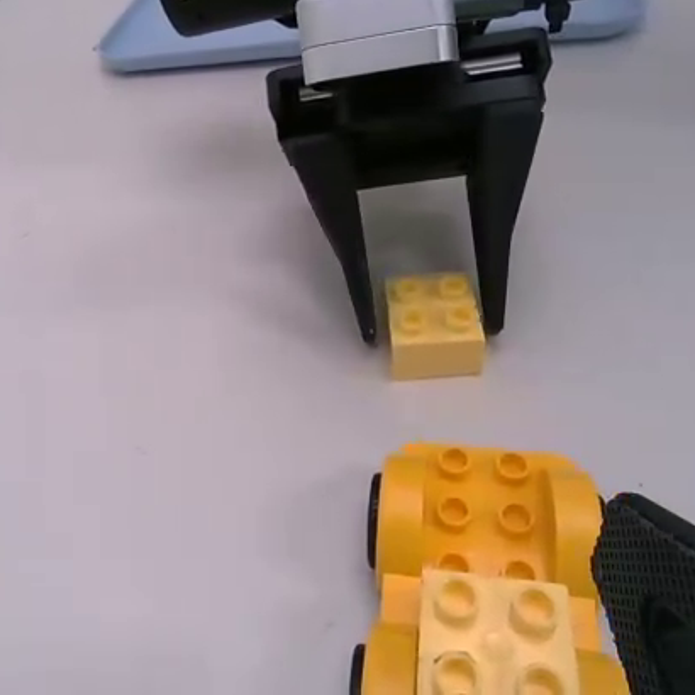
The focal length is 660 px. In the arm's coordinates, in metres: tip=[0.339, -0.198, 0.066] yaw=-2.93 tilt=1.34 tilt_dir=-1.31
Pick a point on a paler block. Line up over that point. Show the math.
Paler block: pixel (497, 631)
Going straight down, the gripper lands: below the picture
Gap right in the picture ≈ 0.035 m
Gap up in the picture ≈ 0.011 m
Picture right, in the arm's axes = (cos(yaw), sin(yaw)) = (cos(-2.93), sin(-2.93)) = (-0.978, -0.210)
Picture up, in the arm's axes = (-sin(yaw), cos(yaw)) = (0.210, -0.978)
Move = gap right × picture right + gap up × picture up = 0.035 × (-0.978, -0.210) + 0.011 × (0.210, -0.978) = (-0.032, -0.018) m
Goal = tip + move = (0.339, -0.198) + (-0.032, -0.018) = (0.307, -0.216) m
Distance to move = √((-0.032)² + (-0.018)²) = 0.037 m
Lined up before the move (within 0.02 m)? 0.037 ≥ 0.02, so no
